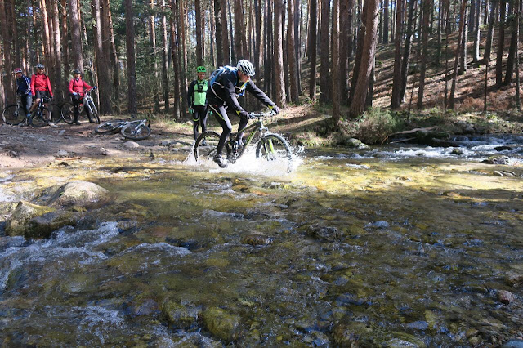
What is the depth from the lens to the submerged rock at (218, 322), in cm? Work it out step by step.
Opposite edges: (202, 315), (238, 331)
Real span across the view ≈ 26.8 cm
Span in pixels = √((238 − 202)² + (331 − 315)²) = 39 px
Focal length ≈ 350 px
Depth = focal length × real span ÷ span in pixels = 350 × 26.8 ÷ 39 = 240.5 cm
